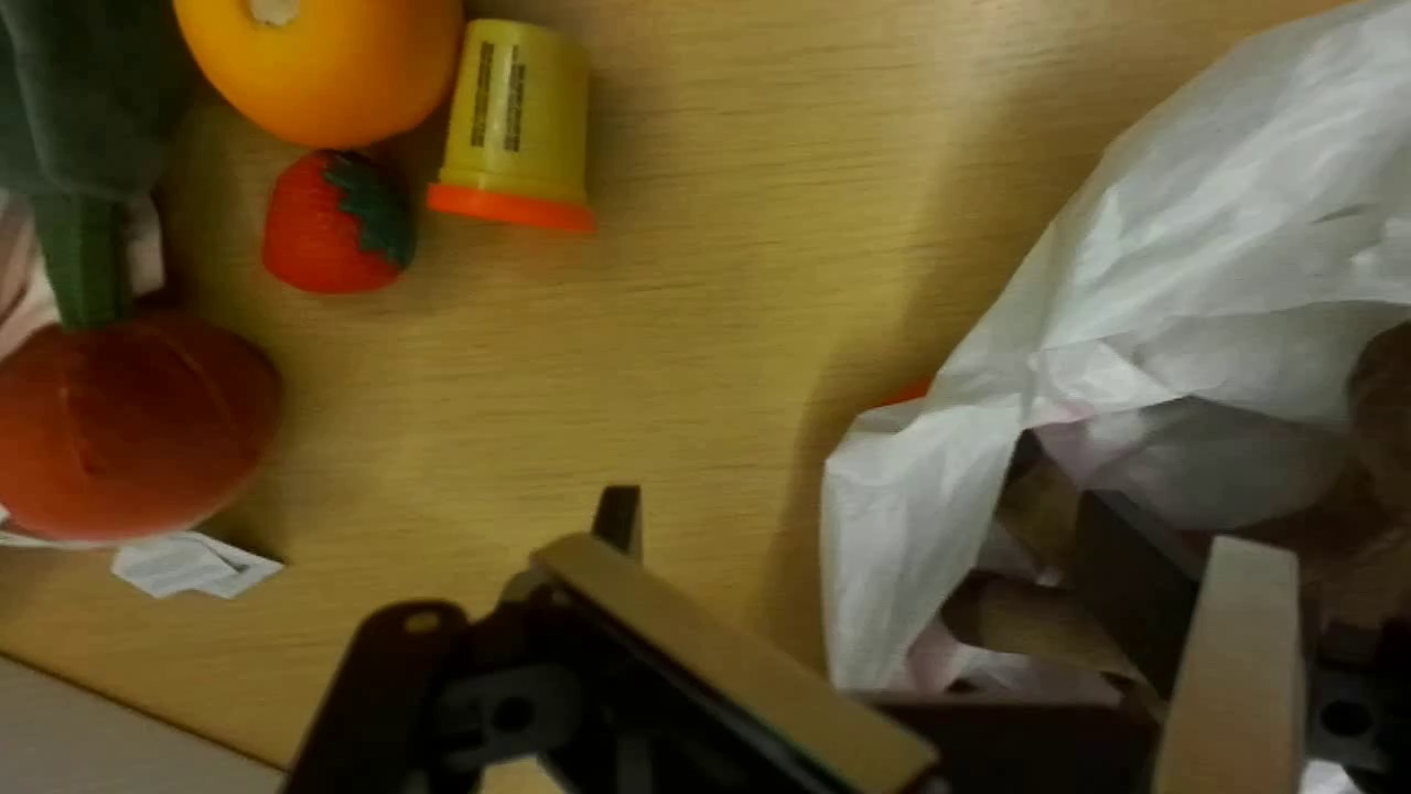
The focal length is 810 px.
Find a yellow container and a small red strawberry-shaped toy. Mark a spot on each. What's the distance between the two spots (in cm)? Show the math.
Yellow container: pixel (516, 139), depth ~ 23.0 cm
Small red strawberry-shaped toy: pixel (340, 233), depth ~ 24.4 cm
Difference in the image plane ~ 6.1 cm
Depth difference = 24.4 - 23.0 = 1.4 cm
Distance = sqrt(difference in the image plane**2 + depth difference**2) = sqrt(6.1**2 + 1.4**2) = 6.3 cm
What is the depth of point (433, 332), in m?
0.30
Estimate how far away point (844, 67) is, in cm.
26.6
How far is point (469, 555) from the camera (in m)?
0.33
